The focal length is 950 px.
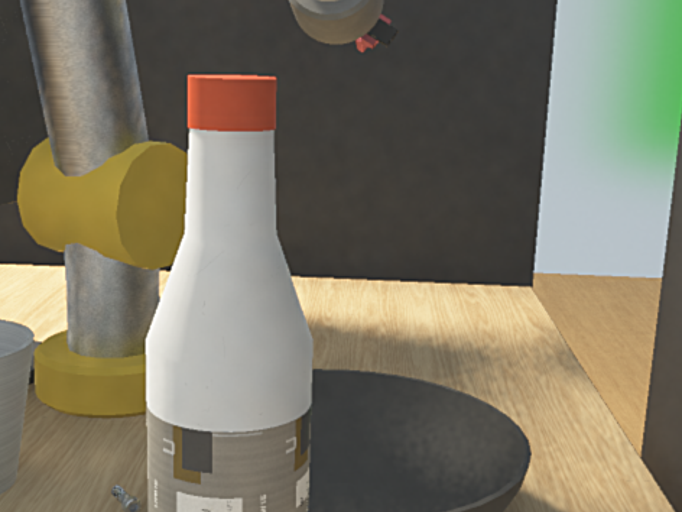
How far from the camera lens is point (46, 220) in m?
0.612

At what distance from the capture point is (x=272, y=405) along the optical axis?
320mm

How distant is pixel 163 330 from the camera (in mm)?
322

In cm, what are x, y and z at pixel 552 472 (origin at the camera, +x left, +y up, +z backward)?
(-12.5, -12.8, -56.2)

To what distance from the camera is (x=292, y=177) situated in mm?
1035

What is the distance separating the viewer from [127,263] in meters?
0.614

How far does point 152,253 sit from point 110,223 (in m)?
0.040

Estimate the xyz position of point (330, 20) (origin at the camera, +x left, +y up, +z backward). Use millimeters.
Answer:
(9, 184, -744)

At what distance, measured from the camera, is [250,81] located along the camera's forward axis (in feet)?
1.010

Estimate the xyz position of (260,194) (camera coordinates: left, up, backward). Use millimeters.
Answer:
(27, 21, -319)

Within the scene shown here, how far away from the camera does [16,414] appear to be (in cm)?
50.2

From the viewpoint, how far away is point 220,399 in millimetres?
314

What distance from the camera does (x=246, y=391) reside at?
0.315 m
